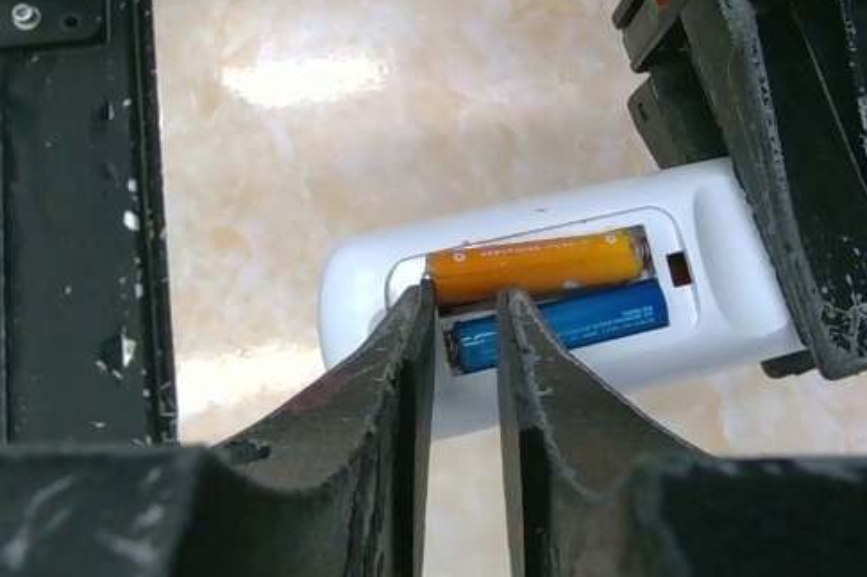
> Is the orange battery at (578,261) displaced by at most 0.04 m from the gripper's pointing axis? Write 1 for yes and 0 for no.
1
> If we moved the blue battery at (621,311) instead of the camera, which way sideways would it need to go to be horizontally centred in the photo?
left
